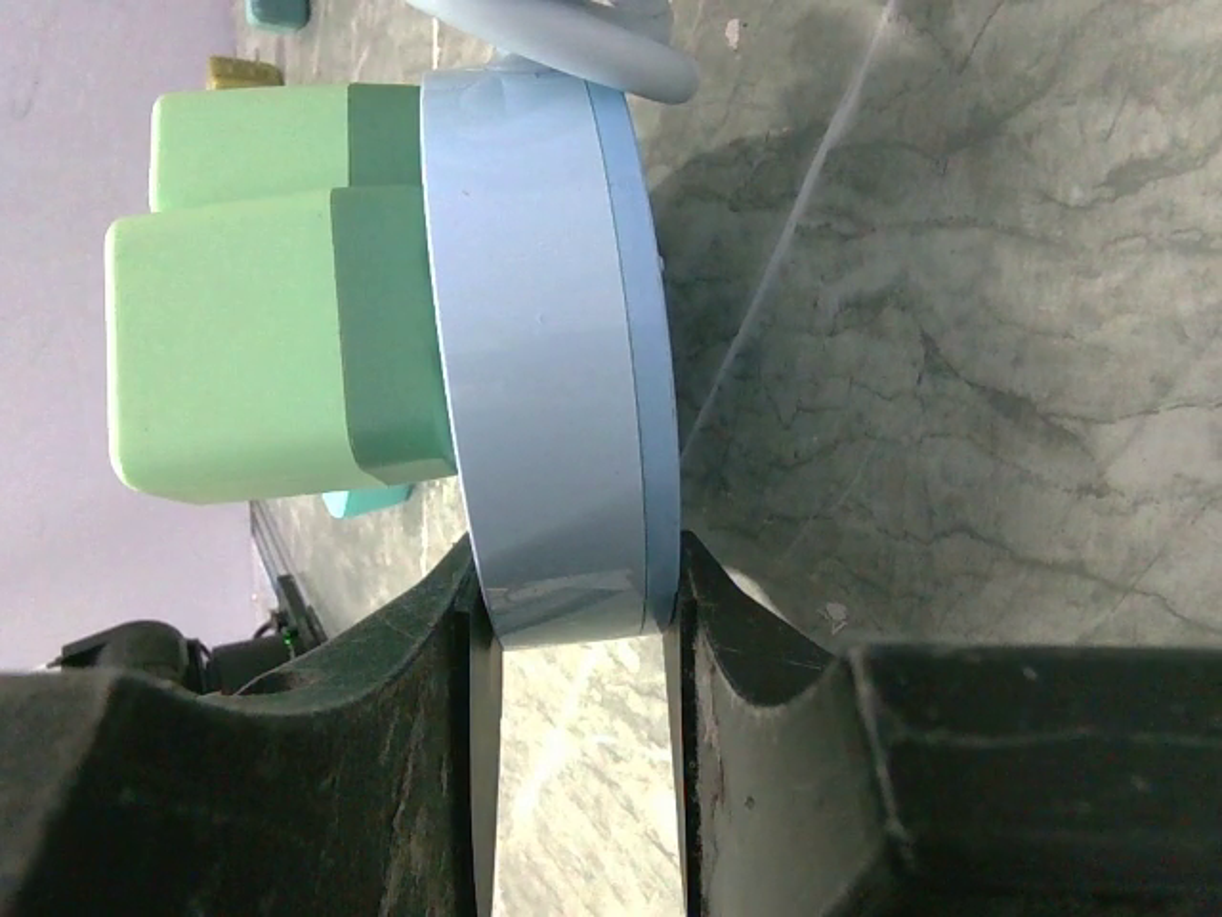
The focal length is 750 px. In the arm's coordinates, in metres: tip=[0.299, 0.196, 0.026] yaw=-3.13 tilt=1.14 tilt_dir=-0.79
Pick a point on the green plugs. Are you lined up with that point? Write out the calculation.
Green plugs: at (239, 325)
Spot straight below the gripper: (698, 522)
Offset right in the picture ≈ 0.012 m (measured parallel to the ground, though from here the point appears left of the landing spot)
Offset up in the picture ≈ 0.042 m
Picture right, in the arm's axes = (cos(yaw), sin(yaw)) = (cos(-3.13), sin(-3.13)) = (-1.000, -0.012)
Picture up, in the arm's axes = (-sin(yaw), cos(yaw)) = (0.012, -1.000)
Move = offset right * picture right + offset up * picture up = 0.012 * (-1.000, -0.012) + 0.042 * (0.012, -1.000) = (-0.011, -0.042) m
Target = tip + move = (0.299, 0.196) + (-0.011, -0.042) = (0.288, 0.154) m
Length of the move = sqrt((-0.011)^2 + (-0.042)^2) = 0.043 m
Lined up (within 0.02 m)? 0.043 >= 0.02, so no
